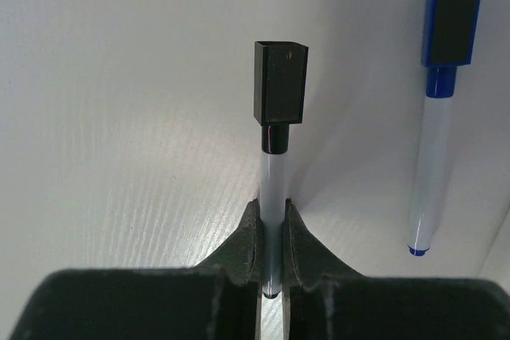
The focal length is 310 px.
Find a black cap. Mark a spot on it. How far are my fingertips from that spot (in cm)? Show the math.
Where the fingertips would meet: at (274, 208), depth ≈ 14.9 cm
Black cap: at (280, 57), depth ≈ 8.5 cm
Ahead = object depth - fingertip depth = 8.5 - 14.9 = -6.4 cm
Right of the fingertips ≈ 0.2 cm
Down from the fingertips ≈ -4.8 cm
Total distance = √(ahead² + right² + down²) = √((-6.4)² + 0.2² + (-4.8)²) = 8.0 cm
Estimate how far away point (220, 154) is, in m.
0.145
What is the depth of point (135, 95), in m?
0.141
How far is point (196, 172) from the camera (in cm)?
15.3
